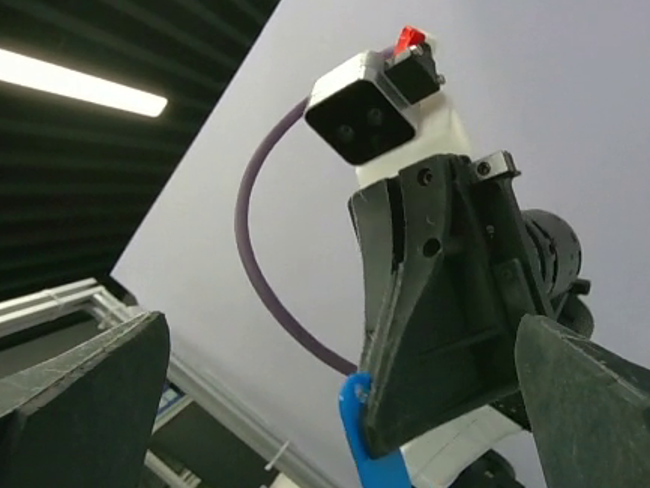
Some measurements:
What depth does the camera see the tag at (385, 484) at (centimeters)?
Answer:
18.7 cm from the camera.
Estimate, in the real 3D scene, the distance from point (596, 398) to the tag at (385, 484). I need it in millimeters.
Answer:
Estimated: 105 mm.
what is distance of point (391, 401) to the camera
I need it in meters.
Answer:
Somewhere near 0.195 m.
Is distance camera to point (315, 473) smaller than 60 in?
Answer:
yep
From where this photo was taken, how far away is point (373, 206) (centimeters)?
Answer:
I'd estimate 25.9 cm.
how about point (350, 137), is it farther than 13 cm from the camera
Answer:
yep
